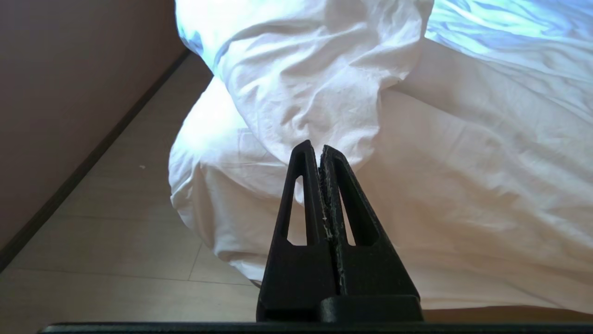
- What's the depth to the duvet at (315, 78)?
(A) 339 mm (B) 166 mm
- (A) 339 mm
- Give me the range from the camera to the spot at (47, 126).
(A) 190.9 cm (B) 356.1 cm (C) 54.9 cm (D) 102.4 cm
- (D) 102.4 cm
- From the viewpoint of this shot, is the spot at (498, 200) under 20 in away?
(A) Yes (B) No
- (A) Yes
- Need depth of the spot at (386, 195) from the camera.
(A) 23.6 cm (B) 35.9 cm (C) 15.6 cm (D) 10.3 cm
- (B) 35.9 cm
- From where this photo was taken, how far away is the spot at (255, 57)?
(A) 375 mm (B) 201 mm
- (A) 375 mm
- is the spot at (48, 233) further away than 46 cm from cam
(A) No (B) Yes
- (B) Yes
